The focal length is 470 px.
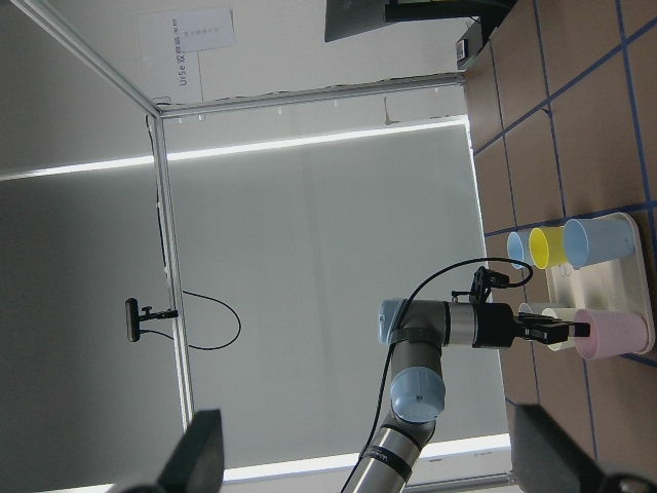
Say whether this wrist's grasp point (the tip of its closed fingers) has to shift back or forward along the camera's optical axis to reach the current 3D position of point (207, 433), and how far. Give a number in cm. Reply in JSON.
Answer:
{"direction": "back", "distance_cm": 3.0}

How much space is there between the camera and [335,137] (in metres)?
2.168

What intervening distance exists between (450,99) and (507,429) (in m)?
1.428

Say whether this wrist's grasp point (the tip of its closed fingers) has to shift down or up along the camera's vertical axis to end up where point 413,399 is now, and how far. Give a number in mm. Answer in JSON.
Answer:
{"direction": "down", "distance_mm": 154}

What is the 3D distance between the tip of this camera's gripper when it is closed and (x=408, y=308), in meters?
0.598

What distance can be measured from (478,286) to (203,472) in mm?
690

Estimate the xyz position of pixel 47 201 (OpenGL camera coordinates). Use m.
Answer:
(-1.387, 0.202, -2.290)

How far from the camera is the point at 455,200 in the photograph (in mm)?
2160

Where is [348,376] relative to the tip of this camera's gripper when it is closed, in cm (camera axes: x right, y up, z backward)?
(5.1, -51.7, -190.0)

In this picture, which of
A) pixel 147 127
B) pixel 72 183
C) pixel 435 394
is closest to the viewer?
pixel 435 394

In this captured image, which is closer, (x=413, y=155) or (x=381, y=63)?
(x=413, y=155)

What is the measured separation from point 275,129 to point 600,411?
171.1 cm

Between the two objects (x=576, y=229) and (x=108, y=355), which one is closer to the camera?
(x=576, y=229)

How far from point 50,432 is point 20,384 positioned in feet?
0.900

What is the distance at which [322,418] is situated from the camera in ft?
6.739

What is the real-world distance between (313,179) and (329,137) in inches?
8.11

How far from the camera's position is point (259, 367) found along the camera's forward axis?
6.797 ft

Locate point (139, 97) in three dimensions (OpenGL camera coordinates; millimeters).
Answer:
(-501, 376, -1217)

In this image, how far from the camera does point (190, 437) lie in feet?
0.416

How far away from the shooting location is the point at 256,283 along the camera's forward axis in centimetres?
211.2

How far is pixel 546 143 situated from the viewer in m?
0.965

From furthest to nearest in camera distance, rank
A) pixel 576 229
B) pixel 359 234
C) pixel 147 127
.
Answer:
pixel 359 234, pixel 147 127, pixel 576 229

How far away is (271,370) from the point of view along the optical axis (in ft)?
6.776

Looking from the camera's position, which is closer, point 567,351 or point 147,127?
point 567,351

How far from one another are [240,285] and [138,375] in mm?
684

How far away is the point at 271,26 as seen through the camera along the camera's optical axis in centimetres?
244.1

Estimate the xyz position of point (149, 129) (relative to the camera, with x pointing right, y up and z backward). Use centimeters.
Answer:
(-51.8, 31.8, -132.9)
